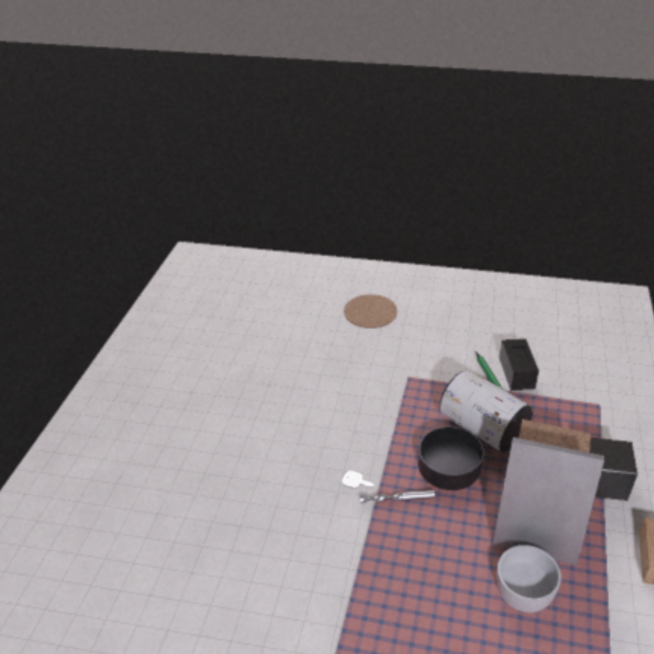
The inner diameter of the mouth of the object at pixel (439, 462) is 0.08 m.
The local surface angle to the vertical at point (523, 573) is 90 deg.
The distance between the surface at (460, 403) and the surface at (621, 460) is 0.22 m.
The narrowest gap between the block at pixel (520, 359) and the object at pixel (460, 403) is 0.06 m.
